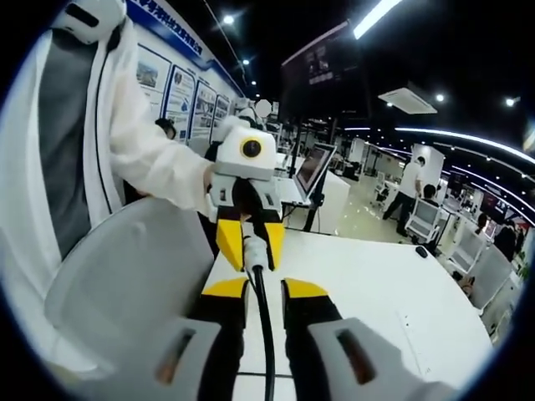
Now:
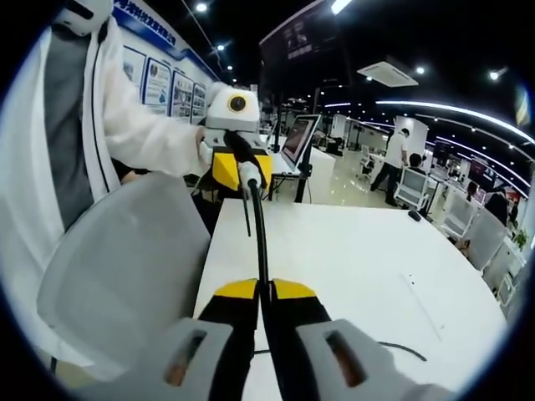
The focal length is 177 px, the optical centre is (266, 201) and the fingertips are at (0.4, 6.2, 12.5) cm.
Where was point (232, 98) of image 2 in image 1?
[245, 142]
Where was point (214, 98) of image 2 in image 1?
[226, 137]
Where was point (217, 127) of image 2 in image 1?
[227, 173]
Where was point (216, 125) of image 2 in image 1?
[225, 171]
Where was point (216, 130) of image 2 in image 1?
[226, 177]
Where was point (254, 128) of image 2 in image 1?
[268, 175]
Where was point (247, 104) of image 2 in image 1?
[262, 148]
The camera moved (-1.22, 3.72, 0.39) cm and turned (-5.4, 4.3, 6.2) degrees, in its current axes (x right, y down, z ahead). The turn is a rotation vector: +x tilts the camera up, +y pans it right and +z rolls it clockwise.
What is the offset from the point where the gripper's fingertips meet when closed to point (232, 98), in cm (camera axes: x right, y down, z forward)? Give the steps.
Same point in image 1: (245, 142)
Lens distortion: too large to triangulate
Estimated depth ~ 21.7 cm
Right of the camera ~ -4.8 cm
Down from the camera ~ -14.6 cm
Offset = (right, down, depth) - fingertips = (-4.8, -14.6, 21.7) - (0.4, 6.2, 12.5) = (-5.2, -20.8, 9.2) cm
Would the fingertips close on that exact spot? no
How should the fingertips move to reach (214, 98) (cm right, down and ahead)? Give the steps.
Same point in image 1: (226, 137)
Lens distortion: too large to triangulate
Estimated depth ~ 22.1 cm
Right of the camera ~ -7.8 cm
Down from the camera ~ -15.3 cm
Offset = (right, down, depth) - fingertips = (-7.8, -15.3, 22.1) - (0.4, 6.2, 12.5) = (-8.2, -21.5, 9.6) cm
Would the fingertips close on that exact spot? no
